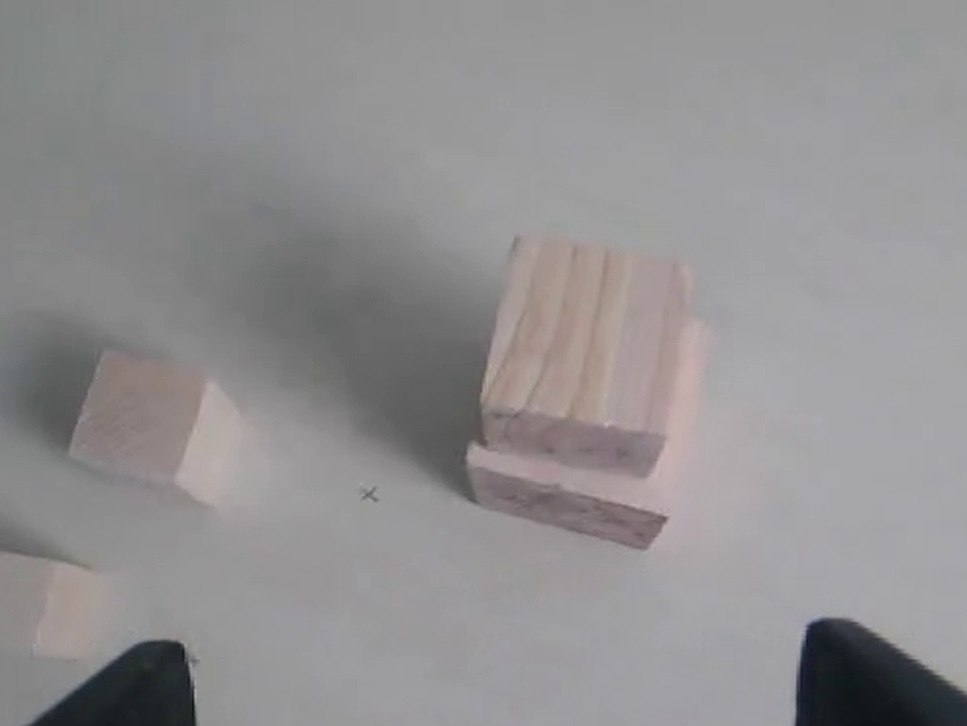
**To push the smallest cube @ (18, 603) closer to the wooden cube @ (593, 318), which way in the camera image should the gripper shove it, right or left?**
right

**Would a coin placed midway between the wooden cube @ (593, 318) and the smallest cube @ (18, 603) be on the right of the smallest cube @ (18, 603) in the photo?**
yes

